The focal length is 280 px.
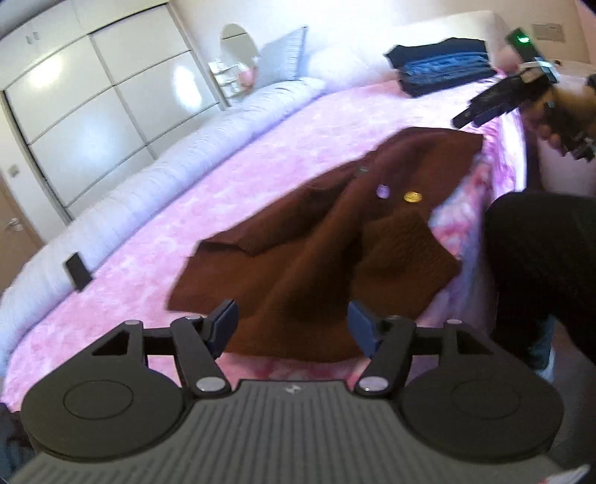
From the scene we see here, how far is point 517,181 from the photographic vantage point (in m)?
0.507

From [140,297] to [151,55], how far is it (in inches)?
100.38

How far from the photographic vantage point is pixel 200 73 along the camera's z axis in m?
2.303

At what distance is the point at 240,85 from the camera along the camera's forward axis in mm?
2175

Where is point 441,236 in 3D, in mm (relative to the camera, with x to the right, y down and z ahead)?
(162, -8, 278)

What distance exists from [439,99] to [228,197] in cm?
67.0

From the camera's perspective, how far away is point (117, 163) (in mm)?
2006

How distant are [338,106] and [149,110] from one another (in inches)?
74.51

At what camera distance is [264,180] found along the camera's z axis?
2.278 feet

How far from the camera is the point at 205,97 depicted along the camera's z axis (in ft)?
7.933

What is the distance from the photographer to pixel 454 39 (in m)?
0.645

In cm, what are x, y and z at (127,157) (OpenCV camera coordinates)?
(-143.7, -74.6, 206.1)

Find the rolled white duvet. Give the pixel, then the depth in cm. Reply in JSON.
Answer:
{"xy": [156, 174], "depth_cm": 100.3}

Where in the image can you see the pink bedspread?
(156, 223)

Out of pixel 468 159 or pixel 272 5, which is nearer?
pixel 468 159

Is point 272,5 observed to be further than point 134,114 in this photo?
No

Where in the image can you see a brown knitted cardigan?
(313, 253)

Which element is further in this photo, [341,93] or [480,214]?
[341,93]

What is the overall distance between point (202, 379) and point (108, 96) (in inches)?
105.07

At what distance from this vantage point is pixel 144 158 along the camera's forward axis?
7.115ft
